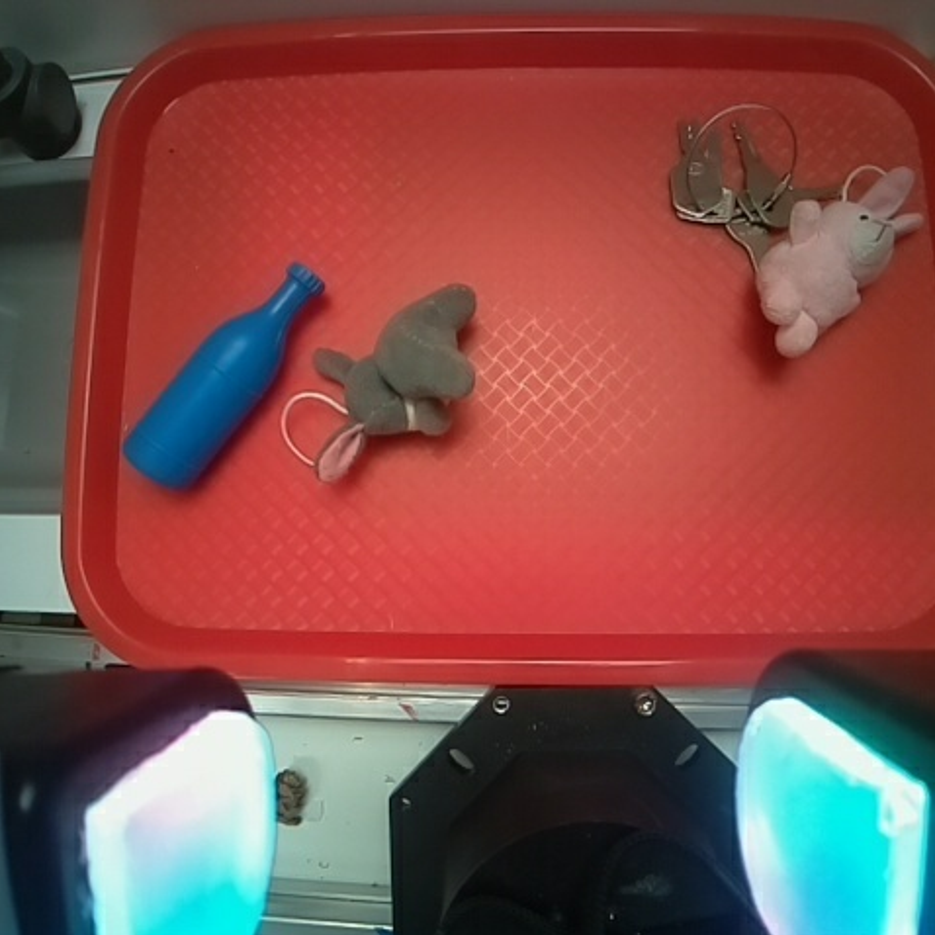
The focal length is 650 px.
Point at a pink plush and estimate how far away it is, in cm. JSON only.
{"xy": [824, 259], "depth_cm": 25.8}
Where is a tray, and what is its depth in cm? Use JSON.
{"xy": [669, 509], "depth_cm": 29.0}
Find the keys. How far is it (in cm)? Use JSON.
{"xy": [703, 186], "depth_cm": 29.8}
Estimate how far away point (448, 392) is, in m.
0.245
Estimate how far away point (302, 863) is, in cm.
28.4
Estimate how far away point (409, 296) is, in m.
0.304
